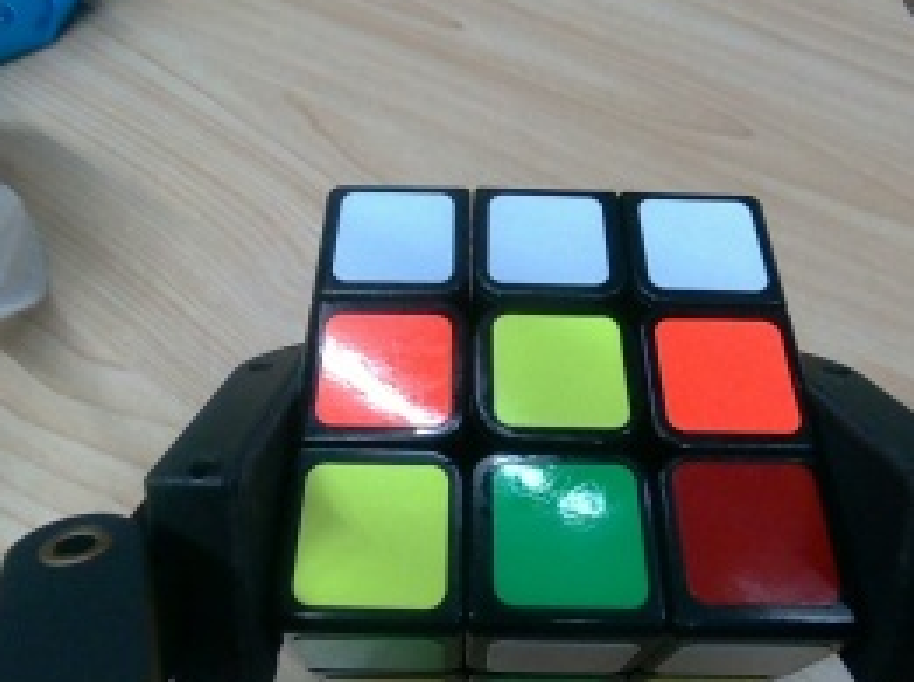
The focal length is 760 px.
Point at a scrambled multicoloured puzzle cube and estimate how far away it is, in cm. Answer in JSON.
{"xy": [562, 550], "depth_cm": 6.5}
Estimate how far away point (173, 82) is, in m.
0.23
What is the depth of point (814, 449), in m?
0.07
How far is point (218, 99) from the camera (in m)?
0.23
